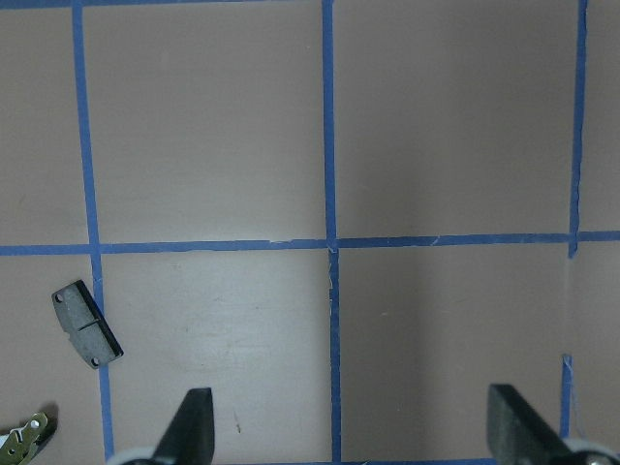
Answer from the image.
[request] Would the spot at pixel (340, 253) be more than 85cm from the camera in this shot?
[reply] no
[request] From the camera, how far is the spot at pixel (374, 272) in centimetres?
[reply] ~45.7cm
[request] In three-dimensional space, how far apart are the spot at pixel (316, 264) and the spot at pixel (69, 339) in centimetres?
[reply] ~26.7cm
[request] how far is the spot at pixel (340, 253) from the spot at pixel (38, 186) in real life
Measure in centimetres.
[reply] ~31.0cm
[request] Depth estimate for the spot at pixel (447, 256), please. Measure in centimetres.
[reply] ~45.4cm
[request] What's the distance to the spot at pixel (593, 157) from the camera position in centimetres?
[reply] ~44.4cm
